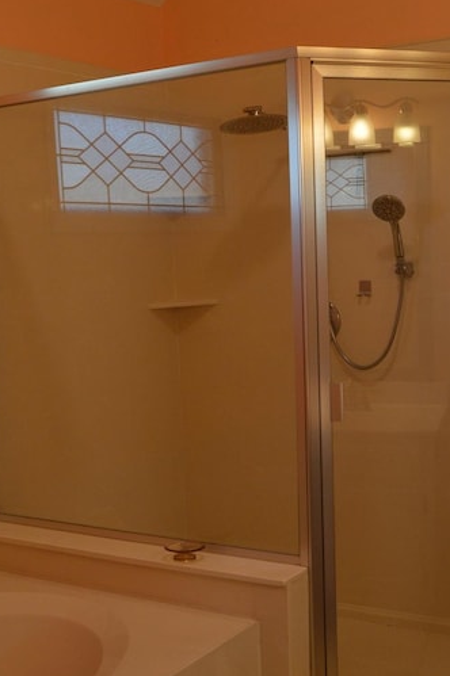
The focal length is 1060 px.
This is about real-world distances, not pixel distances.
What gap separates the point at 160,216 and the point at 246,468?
2.68ft

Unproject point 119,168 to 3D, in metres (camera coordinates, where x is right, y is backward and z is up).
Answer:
(-0.32, -3.23, 0.51)

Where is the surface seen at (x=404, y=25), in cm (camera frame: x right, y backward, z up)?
(59, -354, 102)

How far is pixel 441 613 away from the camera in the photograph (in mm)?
3014

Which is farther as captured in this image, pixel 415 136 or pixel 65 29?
pixel 65 29

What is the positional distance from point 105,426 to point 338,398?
3.05ft

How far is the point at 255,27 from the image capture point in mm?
3822

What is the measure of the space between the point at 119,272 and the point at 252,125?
712mm

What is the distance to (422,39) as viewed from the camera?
3.52m

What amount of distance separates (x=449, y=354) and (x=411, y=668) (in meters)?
0.87

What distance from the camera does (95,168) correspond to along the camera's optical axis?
10.6ft

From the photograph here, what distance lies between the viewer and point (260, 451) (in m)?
3.08

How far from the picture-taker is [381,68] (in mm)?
2758

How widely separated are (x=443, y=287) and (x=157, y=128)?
94 cm

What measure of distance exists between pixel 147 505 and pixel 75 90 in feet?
4.12

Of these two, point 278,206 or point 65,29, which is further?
point 65,29

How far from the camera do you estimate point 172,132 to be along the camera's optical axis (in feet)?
10.3

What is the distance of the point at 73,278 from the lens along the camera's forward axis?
10.8 ft

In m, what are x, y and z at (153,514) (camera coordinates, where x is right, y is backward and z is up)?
(-0.21, -3.15, -0.53)

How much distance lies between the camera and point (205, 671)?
2501 mm

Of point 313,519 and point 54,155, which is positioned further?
point 54,155
